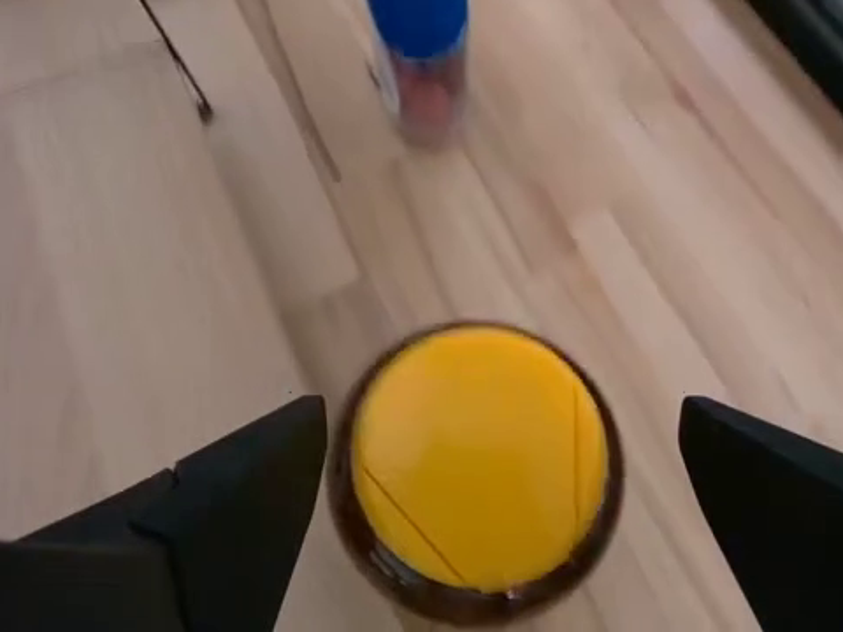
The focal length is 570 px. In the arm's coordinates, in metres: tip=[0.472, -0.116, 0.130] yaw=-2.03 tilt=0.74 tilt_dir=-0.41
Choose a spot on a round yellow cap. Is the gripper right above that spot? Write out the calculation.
Round yellow cap: pixel (478, 441)
Going straight down, the gripper lands at: (511, 419)
Offset right in the image ~ -0.006 m
Offset up in the image ~ -0.004 m
Image right, in the arm's axes = (cos(yaw), sin(yaw)) = (cos(-2.03), sin(-2.03)) = (-0.443, -0.896)
Image up, in the arm's axes = (-sin(yaw), cos(yaw)) = (0.896, -0.443)
Move = offset right * image right + offset up * image up = -0.006 * (-0.443, -0.896) + (-0.004) * (0.896, -0.443) = (-0.001, 0.007) m
New position = tip + move = (0.472, -0.116) + (-0.001, 0.007) = (0.471, -0.109) m
Length of the move = sqrt((-0.001)**2 + 0.007**2) = 0.007 m
Lined up (within 0.02 m)? 0.007 < 0.02, so yes
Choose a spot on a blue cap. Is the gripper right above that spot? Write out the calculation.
Blue cap: pixel (418, 25)
Going straight down, the gripper lands at: (511, 419)
Offset right in the image ~ -0.027 m
Offset up in the image ~ 0.160 m
Image right, in the arm's axes = (cos(yaw), sin(yaw)) = (cos(-2.03), sin(-2.03)) = (-0.443, -0.896)
Image up, in the arm's axes = (-sin(yaw), cos(yaw)) = (0.896, -0.443)
Move = offset right * image right + offset up * image up = -0.027 * (-0.443, -0.896) + 0.160 * (0.896, -0.443) = (0.155, -0.047) m
New position = tip + move = (0.472, -0.116) + (0.155, -0.047) = (0.627, -0.163) m
Length of the move = sqrt(0.155**2 + (-0.047)**2) = 0.162 m
Lined up (within 0.02 m)? 0.162 >= 0.02, so no
